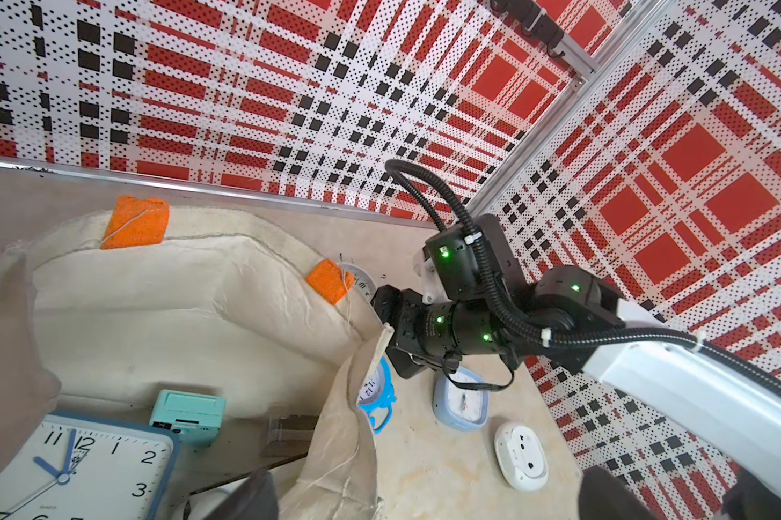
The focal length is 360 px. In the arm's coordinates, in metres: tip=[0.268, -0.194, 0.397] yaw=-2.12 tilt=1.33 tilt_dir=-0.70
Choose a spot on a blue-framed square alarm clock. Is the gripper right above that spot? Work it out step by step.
Blue-framed square alarm clock: pixel (68, 491)
Going straight down, the gripper lands: below the picture
Gap right in the picture ~ -0.136 m
Gap up in the picture ~ 0.074 m
Picture right, in the arm's axes = (cos(yaw), sin(yaw)) = (cos(-2.12), sin(-2.12)) = (-0.522, -0.853)
Picture up, in the arm's axes = (-sin(yaw), cos(yaw)) = (0.853, -0.522)
Move = gap right * picture right + gap up * picture up = -0.136 * (-0.522, -0.853) + 0.074 * (0.853, -0.522) = (0.134, 0.077) m
Goal = tip + move = (0.268, -0.194) + (0.134, 0.077) = (0.402, -0.117) m
Length of the move = sqrt(0.134**2 + 0.077**2) = 0.155 m
Lined up (within 0.02 m)? 0.155 >= 0.02, so no
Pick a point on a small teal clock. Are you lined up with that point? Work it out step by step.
Small teal clock: pixel (188, 415)
Going straight down, the gripper lands: below the picture
Gap right in the picture ~ -0.078 m
Gap up in the picture ~ 0.141 m
Picture right, in the arm's axes = (cos(yaw), sin(yaw)) = (cos(-2.12), sin(-2.12)) = (-0.522, -0.853)
Picture up, in the arm's axes = (-sin(yaw), cos(yaw)) = (0.853, -0.522)
Move = gap right * picture right + gap up * picture up = -0.078 * (-0.522, -0.853) + 0.141 * (0.853, -0.522) = (0.161, -0.007) m
Goal = tip + move = (0.268, -0.194) + (0.161, -0.007) = (0.429, -0.201) m
Length of the move = sqrt(0.161**2 + (-0.007)**2) = 0.161 m
Lined up (within 0.02 m)? 0.161 >= 0.02, so no
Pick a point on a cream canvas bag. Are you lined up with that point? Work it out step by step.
Cream canvas bag: pixel (197, 302)
Going straight down, the gripper lands: below the picture
Gap right in the picture ~ -0.109 m
Gap up in the picture ~ 0.211 m
Picture right, in the arm's axes = (cos(yaw), sin(yaw)) = (cos(-2.12), sin(-2.12)) = (-0.522, -0.853)
Picture up, in the arm's axes = (-sin(yaw), cos(yaw)) = (0.853, -0.522)
Move = gap right * picture right + gap up * picture up = -0.109 * (-0.522, -0.853) + 0.211 * (0.853, -0.522) = (0.237, -0.017) m
Goal = tip + move = (0.268, -0.194) + (0.237, -0.017) = (0.505, -0.211) m
Length of the move = sqrt(0.237**2 + (-0.017)**2) = 0.238 m
Lined up (within 0.02 m)? 0.238 >= 0.02, so no
